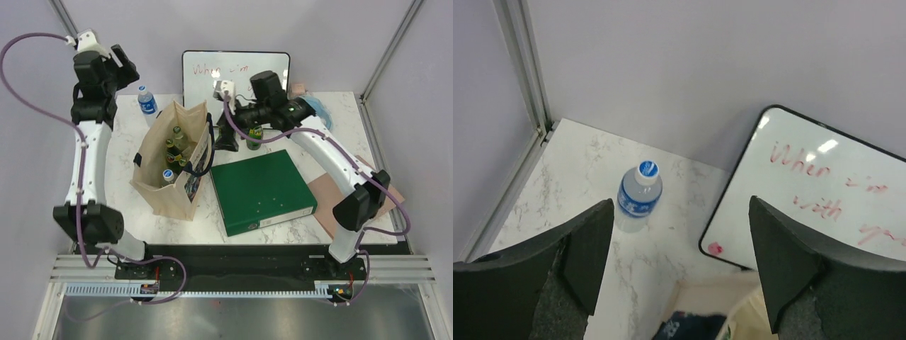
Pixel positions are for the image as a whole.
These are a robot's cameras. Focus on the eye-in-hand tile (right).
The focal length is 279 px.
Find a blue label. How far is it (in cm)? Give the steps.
Position in the image: (638, 206)
Endpoints: (617, 195), (653, 208)
Apparent size = √((653 − 617)² + (208 − 195)²) = 38 px
Physical size ≈ 5.6 cm
Distance from the camera = focal length × physical size ÷ apparent size = 279 × 5.6 ÷ 38 = 41.1 cm
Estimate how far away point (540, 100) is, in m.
0.541
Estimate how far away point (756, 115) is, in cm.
48.9
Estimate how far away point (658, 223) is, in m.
0.553
